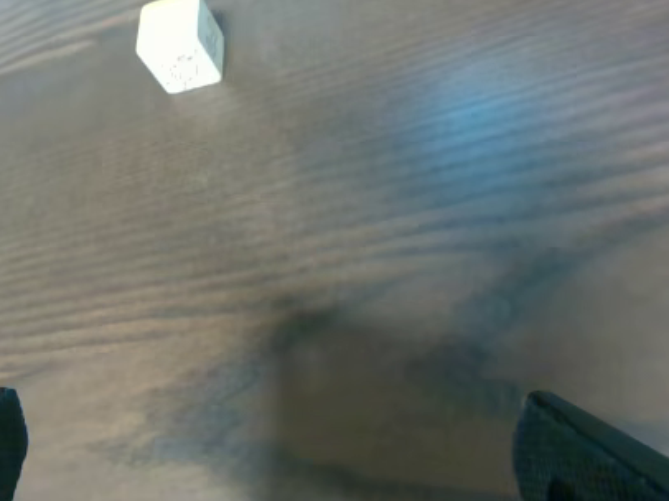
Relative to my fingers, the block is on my left.
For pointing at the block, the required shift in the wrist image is up.
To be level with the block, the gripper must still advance 0.175 m.
